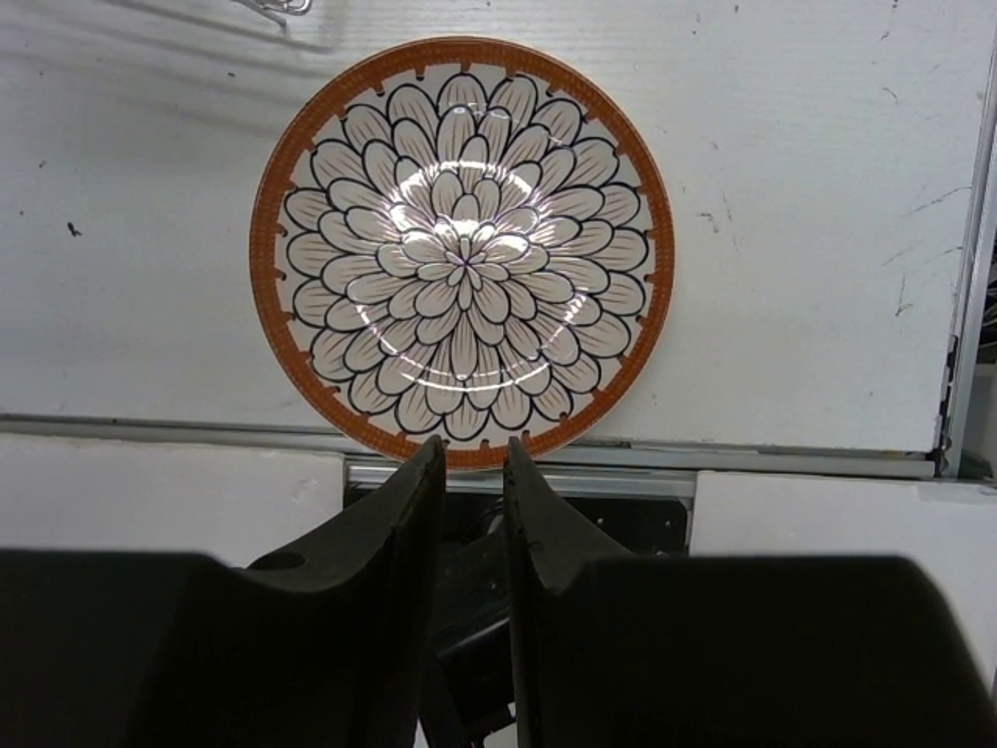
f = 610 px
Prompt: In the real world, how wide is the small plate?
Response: 8.0 inches

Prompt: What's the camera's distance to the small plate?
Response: 12.5 inches

